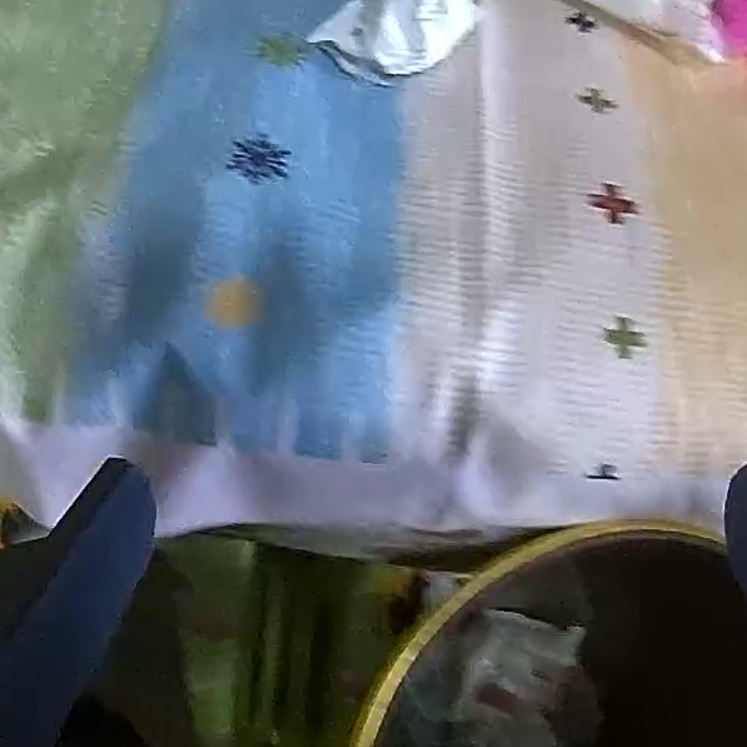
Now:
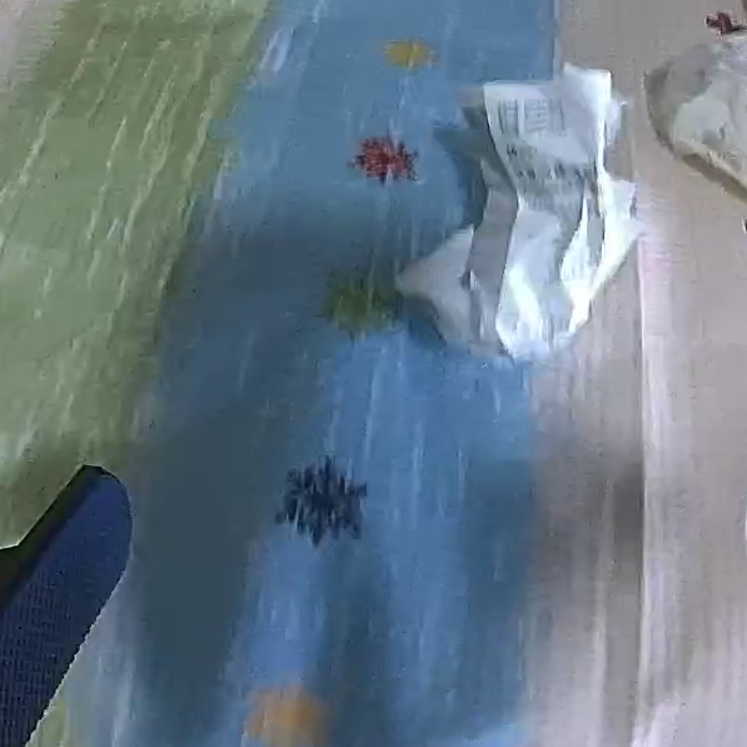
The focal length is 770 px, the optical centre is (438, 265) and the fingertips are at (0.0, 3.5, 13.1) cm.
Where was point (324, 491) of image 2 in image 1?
[260, 152]
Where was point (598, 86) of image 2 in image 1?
out of view
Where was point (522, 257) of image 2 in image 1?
[393, 10]
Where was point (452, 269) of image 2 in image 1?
[347, 25]
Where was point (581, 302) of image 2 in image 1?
[435, 41]
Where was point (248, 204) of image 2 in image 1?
out of view
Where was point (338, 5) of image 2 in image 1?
out of view
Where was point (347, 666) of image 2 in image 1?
[274, 264]
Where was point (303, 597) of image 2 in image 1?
[244, 218]
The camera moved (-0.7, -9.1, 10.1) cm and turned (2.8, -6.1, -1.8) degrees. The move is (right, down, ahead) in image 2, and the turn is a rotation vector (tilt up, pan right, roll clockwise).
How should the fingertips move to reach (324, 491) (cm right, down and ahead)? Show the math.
Same point in image 1: (260, 152)
Lens distortion: small
With the camera's turn undone = (260, 152) rotated by (-2.8, 6.1, 1.8) degrees = (348, 188)
Shift in y = 188 - 491 = -303 px
Pixels from centre = 188 - 265 = -77 px
Depth = (focal length * move down - pixels from centre * move ahead) / shift = (770 * (-9.1) - (-77) * 10.1) / (-303) = (-7007 - (-777.7)) / (-303) = -6229.3 / (-303) = 20.6 cm
Right of the camera ≈ -3.2 cm
Down from the camera ≈ 6.3 cm
Offset = (right, down, depth) - fingertips = (-3.2, 6.3, 20.6) - (0.0, 3.5, 13.1) = (-3.2, 2.8, 7.5) cm
Would the fingertips close on that exact spot? no
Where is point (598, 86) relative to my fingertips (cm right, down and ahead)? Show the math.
Same point in image 1: out of view, so can't triangulate
Depth ≈ 20.4 cm
Right of the camera ≈ 4.4 cm
Down from the camera ≈ -4.9 cm
Offset = (right, down, depth) - fingertips = (4.4, -4.9, 20.4) - (0.0, 3.5, 13.1) = (4.4, -8.4, 7.3) cm
Would the fingertips close on that exact spot? no
